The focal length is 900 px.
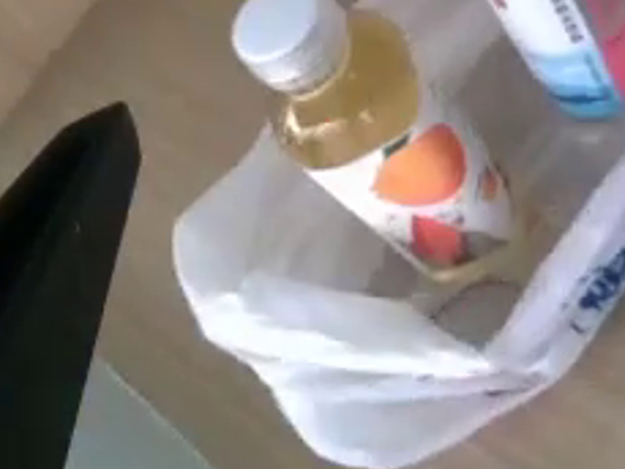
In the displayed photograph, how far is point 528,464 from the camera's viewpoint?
0.39 m

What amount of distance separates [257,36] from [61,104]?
396mm

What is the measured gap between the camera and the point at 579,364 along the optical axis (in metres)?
0.40

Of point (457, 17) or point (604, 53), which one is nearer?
point (604, 53)

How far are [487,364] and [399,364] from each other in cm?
3.5

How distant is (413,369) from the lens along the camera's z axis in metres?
0.36

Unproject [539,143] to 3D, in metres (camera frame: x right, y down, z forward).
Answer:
(0.117, -0.047, 0.446)

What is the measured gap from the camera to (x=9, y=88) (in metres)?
0.71

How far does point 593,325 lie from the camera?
1.276 feet

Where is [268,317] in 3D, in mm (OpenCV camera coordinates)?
(-16, 34, 373)

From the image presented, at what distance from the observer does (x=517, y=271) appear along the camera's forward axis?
431 mm

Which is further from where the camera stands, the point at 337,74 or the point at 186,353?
the point at 186,353

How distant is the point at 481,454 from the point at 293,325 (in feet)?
0.36

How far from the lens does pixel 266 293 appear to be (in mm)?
375

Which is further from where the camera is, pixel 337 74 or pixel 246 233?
pixel 246 233

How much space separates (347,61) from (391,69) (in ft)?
0.06

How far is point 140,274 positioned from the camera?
0.56 metres

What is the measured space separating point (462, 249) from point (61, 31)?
43.6 centimetres

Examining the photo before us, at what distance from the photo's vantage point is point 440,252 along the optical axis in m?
0.42

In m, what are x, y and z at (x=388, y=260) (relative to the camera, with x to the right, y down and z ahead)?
(0.041, 0.013, 0.465)

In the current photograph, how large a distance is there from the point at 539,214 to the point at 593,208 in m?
0.07
